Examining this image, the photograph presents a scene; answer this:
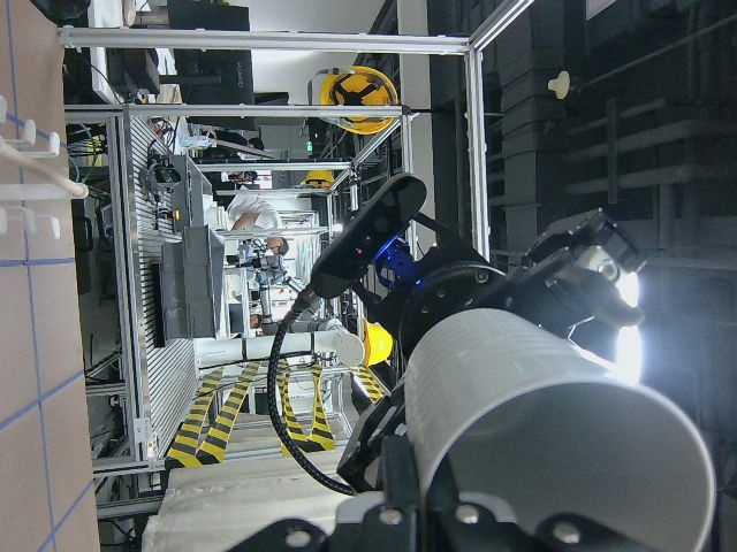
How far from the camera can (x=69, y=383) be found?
3.455ft

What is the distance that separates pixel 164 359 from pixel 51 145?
144.4 cm

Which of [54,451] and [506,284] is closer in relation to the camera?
[506,284]

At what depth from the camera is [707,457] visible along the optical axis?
0.453ft

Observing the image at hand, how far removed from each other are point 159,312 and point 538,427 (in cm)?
184.8

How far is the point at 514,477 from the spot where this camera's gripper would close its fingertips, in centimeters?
5.6

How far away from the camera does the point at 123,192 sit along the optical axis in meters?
1.668

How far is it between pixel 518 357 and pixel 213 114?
1733mm

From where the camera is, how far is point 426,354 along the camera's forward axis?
0.616 ft

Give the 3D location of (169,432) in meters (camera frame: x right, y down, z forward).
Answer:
(-0.746, 0.573, 1.973)

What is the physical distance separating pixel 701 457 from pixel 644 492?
2.7 centimetres

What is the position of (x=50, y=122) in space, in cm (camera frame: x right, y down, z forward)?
(-61.8, -30.0, 102.3)

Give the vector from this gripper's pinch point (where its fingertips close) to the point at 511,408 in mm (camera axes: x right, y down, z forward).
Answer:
(43, -6, 51)

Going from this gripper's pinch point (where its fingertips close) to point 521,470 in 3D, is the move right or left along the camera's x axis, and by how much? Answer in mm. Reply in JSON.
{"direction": "right", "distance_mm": 43}

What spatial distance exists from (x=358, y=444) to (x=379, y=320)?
0.089 metres

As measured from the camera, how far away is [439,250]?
1.045 ft

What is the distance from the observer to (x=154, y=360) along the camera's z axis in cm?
180.5

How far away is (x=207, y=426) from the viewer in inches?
82.73

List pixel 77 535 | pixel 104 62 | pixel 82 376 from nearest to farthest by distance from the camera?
pixel 77 535 < pixel 82 376 < pixel 104 62

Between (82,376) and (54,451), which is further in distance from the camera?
(82,376)

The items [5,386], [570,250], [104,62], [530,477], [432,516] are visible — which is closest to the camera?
[432,516]

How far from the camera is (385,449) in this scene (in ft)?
0.490

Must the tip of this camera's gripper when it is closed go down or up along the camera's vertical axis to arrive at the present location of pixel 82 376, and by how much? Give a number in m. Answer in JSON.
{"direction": "down", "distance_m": 0.152}

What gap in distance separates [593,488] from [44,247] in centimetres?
105.0

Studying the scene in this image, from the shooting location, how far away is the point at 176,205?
210.4 centimetres

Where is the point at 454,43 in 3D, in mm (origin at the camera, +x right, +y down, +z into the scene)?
(189, -540, 1224)

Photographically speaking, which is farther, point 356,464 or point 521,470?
point 356,464
